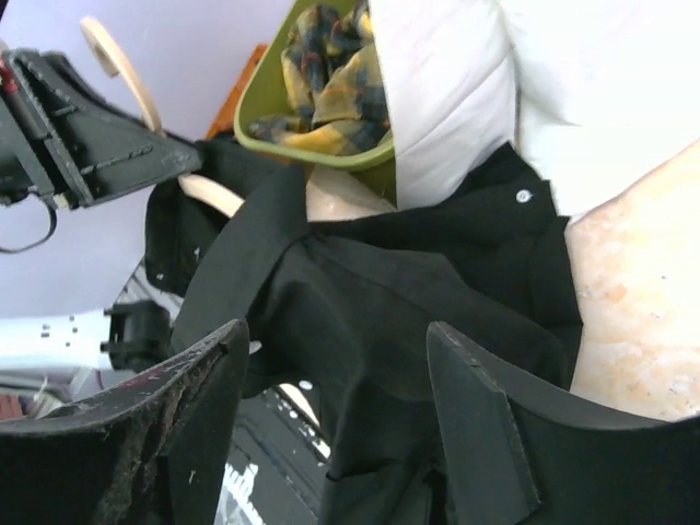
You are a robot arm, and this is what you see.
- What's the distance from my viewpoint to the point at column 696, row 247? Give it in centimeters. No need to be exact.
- 36cm or so.
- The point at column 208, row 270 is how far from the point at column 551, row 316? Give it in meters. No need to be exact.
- 0.31m or so.
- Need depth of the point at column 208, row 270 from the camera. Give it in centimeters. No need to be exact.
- 22cm or so.
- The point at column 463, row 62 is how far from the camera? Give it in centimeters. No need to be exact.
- That's 34cm.
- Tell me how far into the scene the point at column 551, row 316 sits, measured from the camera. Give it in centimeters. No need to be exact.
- It's 38cm away.
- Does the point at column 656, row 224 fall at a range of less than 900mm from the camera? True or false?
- True
